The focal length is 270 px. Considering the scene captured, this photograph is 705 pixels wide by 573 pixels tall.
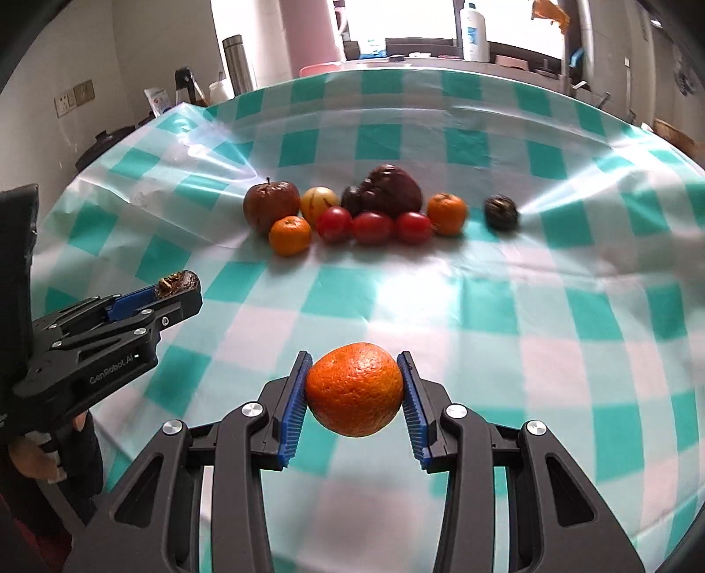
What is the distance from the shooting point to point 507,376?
0.151m

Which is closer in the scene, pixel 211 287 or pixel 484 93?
pixel 211 287

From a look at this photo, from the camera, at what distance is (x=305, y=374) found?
104 millimetres

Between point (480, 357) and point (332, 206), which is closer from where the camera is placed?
point (480, 357)

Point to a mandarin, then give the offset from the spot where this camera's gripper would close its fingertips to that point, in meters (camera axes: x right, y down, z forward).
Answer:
(354, 389), offset (-0.001, -0.002, -0.038)

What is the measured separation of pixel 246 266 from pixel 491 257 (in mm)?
241

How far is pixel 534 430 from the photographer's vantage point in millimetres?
62

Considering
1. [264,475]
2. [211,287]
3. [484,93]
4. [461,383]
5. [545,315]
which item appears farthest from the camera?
[484,93]

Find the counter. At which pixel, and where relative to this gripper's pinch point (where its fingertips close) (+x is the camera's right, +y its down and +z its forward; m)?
(550, 308), offset (0.160, -0.023, 0.051)

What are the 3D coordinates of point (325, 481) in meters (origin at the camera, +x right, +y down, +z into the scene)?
(-0.016, 0.104, 0.123)

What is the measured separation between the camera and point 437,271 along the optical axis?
225 millimetres

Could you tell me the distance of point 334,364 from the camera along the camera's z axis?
100 millimetres

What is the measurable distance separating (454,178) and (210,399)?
328 mm

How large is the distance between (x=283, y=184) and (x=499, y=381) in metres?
0.269

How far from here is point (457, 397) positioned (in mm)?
148

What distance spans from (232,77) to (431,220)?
64.1 cm

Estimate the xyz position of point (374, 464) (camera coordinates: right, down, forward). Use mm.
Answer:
(11, 95, 127)

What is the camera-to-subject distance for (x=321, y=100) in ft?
1.057

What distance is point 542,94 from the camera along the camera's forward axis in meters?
0.250
